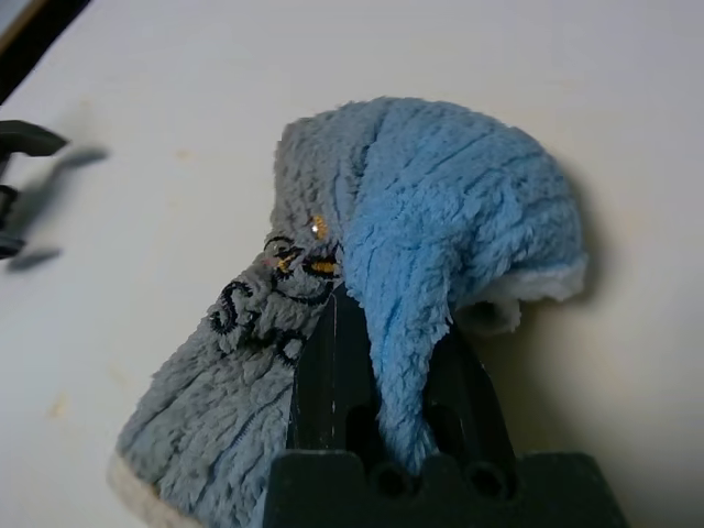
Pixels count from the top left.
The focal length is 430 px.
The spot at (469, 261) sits 9 centimetres from the camera.
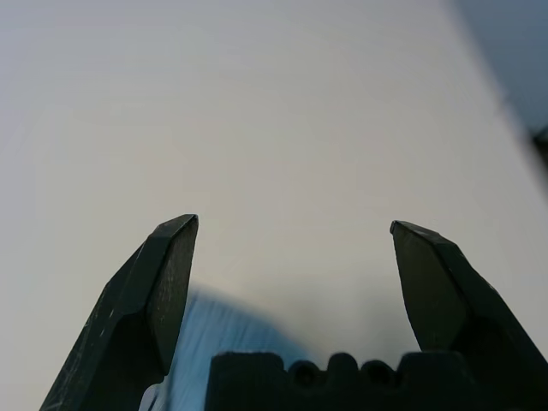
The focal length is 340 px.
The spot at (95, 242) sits 24 centimetres from the camera.
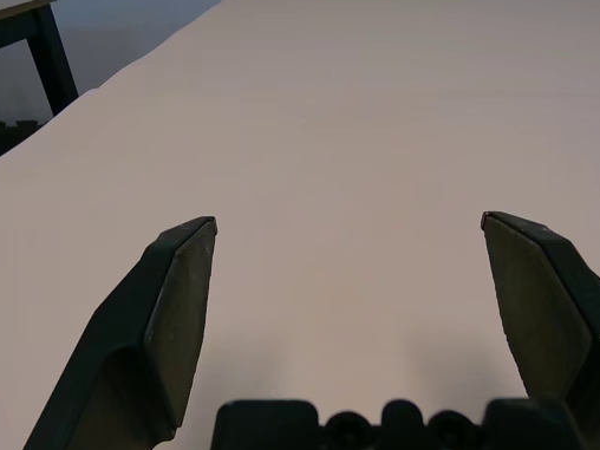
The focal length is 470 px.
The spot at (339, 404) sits 15 centimetres from the camera.
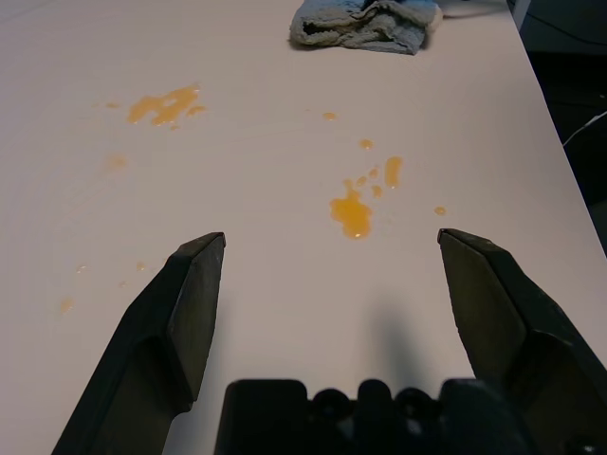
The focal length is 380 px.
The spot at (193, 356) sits 9 centimetres from the camera.
